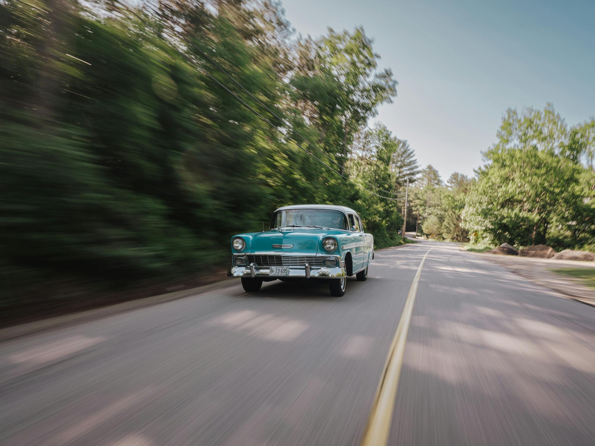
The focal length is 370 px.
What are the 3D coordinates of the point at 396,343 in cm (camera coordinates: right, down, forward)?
(113, 138, 428)

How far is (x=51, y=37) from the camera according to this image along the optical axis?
5832 millimetres

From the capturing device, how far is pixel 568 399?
2.94m

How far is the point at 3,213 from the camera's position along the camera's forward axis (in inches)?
185

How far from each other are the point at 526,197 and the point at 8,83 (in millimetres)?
41073

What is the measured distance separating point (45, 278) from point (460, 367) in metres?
5.69

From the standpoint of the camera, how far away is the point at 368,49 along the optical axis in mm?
27469

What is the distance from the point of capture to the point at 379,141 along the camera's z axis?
34.2 meters

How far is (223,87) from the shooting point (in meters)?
10.1

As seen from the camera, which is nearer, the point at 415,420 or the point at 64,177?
the point at 415,420

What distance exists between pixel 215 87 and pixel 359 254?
240 inches

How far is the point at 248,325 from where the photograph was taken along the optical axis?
484 centimetres

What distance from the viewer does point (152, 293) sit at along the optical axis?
23.6ft

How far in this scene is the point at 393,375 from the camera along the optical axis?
10.9 feet

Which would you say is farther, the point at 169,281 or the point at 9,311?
the point at 169,281

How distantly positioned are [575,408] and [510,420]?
0.65 meters

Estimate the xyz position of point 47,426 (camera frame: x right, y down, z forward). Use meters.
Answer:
(-1.54, 1.26, 2.31)

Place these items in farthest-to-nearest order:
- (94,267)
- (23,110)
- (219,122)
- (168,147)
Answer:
(219,122)
(168,147)
(94,267)
(23,110)

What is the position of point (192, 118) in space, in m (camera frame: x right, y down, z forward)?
(-2.53, -2.54, 9.06)

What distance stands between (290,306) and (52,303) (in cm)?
360

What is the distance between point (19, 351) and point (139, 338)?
1.09 metres

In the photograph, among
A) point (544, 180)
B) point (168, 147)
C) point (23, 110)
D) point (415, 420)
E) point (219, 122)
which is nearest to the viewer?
point (415, 420)

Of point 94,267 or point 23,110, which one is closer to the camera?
point 23,110
